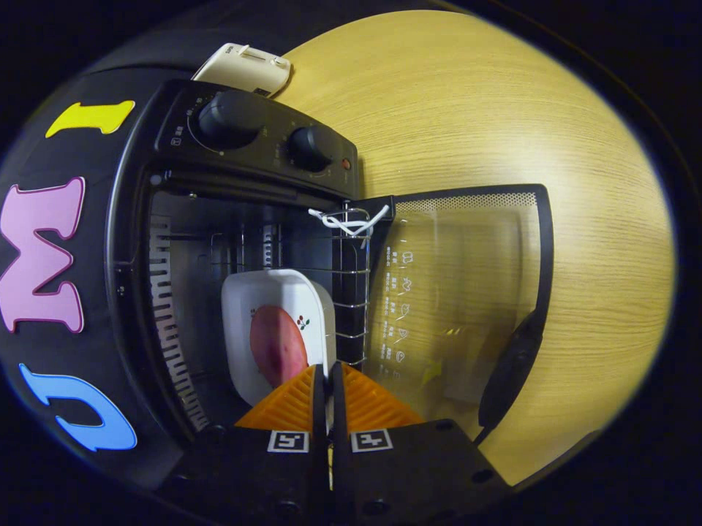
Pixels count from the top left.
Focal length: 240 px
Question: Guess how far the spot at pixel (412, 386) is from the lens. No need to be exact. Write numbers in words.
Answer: sixteen centimetres

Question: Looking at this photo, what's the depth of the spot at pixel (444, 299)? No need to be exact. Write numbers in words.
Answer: sixteen centimetres

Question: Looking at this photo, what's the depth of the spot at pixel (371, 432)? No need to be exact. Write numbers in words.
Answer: six centimetres

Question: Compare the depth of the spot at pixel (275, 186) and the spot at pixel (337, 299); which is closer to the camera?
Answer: the spot at pixel (275, 186)

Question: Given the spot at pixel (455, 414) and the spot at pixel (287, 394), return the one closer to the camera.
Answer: the spot at pixel (287, 394)

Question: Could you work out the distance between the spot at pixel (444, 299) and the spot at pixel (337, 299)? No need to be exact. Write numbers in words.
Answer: eight centimetres

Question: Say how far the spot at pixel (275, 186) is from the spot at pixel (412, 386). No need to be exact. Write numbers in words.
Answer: nineteen centimetres

